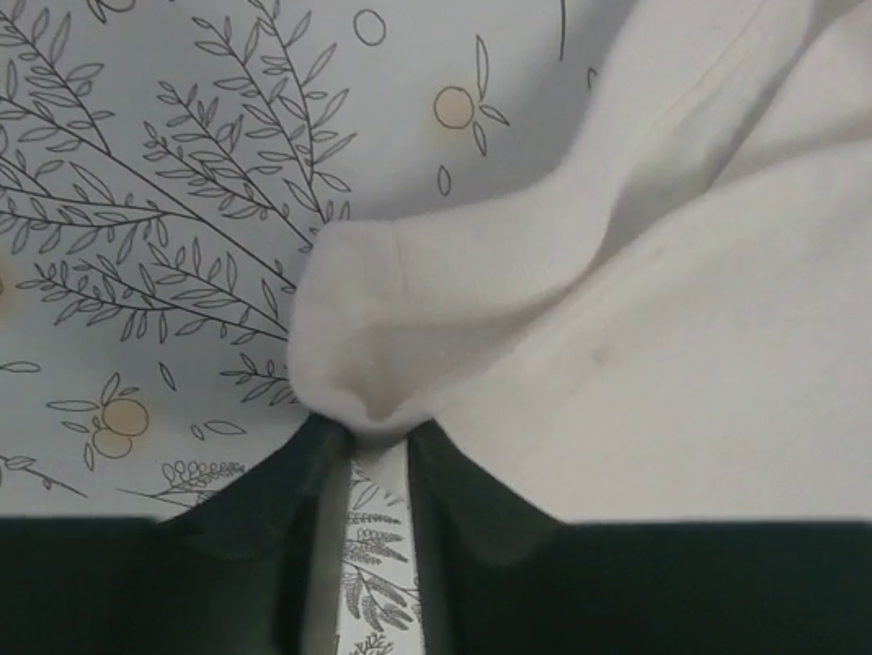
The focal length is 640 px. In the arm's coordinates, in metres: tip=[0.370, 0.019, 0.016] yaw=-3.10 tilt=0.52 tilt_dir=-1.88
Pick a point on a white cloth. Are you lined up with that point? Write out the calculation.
White cloth: pixel (658, 334)
Going straight down, the gripper lands at: (373, 413)
Offset right in the picture ≈ 0.070 m
Offset up in the picture ≈ 0.015 m
Picture right, in the arm's axes = (cos(yaw), sin(yaw)) = (cos(-3.10), sin(-3.10)) = (-0.999, -0.042)
Picture up, in the arm's axes = (-sin(yaw), cos(yaw)) = (0.042, -0.999)
Move = offset right × picture right + offset up × picture up = 0.070 × (-0.999, -0.042) + 0.015 × (0.042, -0.999) = (-0.069, -0.018) m
Target = tip + move = (0.370, 0.019) + (-0.069, -0.018) = (0.301, 0.001) m
Length of the move = √((-0.069)² + (-0.018)²) = 0.071 m
Lined up (within 0.02 m)? 0.071 ≥ 0.02, so no
